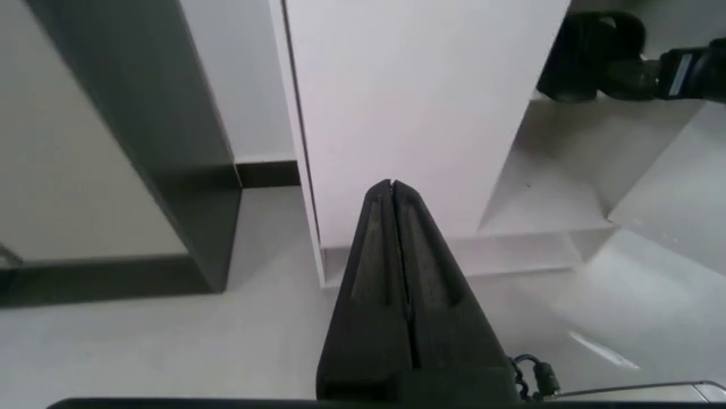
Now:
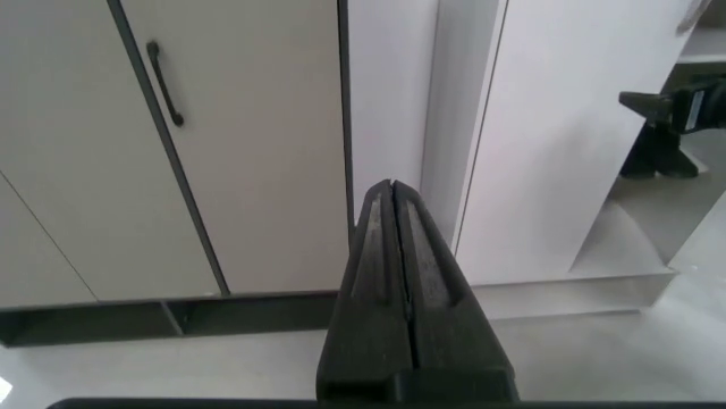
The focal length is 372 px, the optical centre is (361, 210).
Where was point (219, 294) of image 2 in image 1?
[7, 264]
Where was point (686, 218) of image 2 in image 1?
[636, 156]
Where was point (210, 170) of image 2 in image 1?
out of view
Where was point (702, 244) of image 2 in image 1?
[651, 192]
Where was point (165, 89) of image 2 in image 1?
out of view
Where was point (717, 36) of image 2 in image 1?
out of view
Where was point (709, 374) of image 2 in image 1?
[640, 346]
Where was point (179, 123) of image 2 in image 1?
out of view
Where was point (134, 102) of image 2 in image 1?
out of view
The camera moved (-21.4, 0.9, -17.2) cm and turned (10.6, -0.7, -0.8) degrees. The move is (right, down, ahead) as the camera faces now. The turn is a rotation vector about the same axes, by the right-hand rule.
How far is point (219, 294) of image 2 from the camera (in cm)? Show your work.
In image 1: (7, 264)
Lens distortion: small
Corrected for the turn = (7, 264) rotated by (-10.6, 0.7, 0.8) degrees = (-1, 331)
Shift in x = -1 - 219 = -220 px
Pixels from centre = -1 - 361 = -362 px
Depth = (focal length * move right - pixels from centre * move ahead) / shift = (372 * (-21.4) - (-362) * (-17.2)) / (-220) = (-7960.8 - 6226.4) / (-220) = -14187.2 / (-220) = 64.5 cm
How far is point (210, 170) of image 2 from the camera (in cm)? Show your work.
In image 1: out of view, so can't triangulate
Estimated depth: about 49.4 cm
